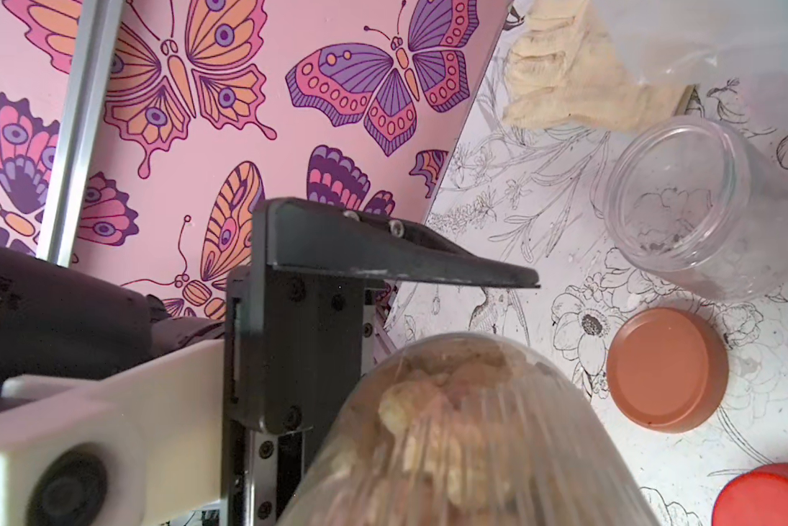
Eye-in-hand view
Input: Would the brown lid located at (666, 357) go between two walls 18 cm apart? Reply YES or NO.
Output: YES
Input: depth of the brown lid located at (666, 357)
Measure in centimetres.
Output: 34.0 cm
Input: How far into the scene is the emptied jar located at (709, 219), counting from the camera (centimetres)?
Output: 24.7 cm
